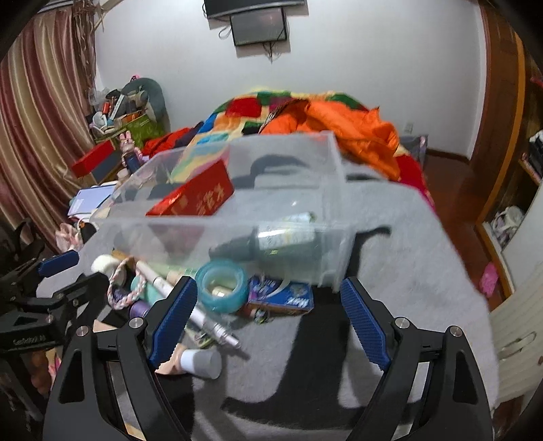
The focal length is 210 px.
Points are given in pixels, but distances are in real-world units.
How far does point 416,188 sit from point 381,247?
20.02 inches

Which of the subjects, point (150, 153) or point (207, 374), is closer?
point (207, 374)

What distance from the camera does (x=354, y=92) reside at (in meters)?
1.344

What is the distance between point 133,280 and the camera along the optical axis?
0.583ft

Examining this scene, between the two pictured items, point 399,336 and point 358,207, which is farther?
point 358,207

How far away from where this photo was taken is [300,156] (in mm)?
257

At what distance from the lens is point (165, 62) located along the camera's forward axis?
1240mm

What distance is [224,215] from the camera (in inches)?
9.97

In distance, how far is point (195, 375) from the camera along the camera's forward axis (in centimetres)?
11.7

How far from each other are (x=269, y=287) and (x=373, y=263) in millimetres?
97

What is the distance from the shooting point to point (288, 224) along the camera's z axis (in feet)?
0.428

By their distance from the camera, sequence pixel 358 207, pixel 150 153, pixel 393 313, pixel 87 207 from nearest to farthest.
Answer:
pixel 393 313 < pixel 358 207 < pixel 87 207 < pixel 150 153

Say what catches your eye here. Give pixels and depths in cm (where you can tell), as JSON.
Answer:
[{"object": "teal tape ring", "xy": [222, 283]}, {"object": "clear plastic bin", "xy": [336, 190]}, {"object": "small blue carton", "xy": [283, 294], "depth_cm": 15.2}, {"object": "dark green glass bottle", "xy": [271, 242]}, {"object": "glossy red foil pouch", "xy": [198, 198], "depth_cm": 23.0}, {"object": "braided pink-and-white cord", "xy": [122, 284]}]

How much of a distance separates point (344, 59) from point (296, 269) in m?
1.729

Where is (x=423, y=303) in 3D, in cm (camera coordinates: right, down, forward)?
(13.3, 6.6, 13.3)

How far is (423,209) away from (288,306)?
232mm

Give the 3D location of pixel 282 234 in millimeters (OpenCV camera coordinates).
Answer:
(10, 6, 138)

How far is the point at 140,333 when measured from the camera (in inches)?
2.41
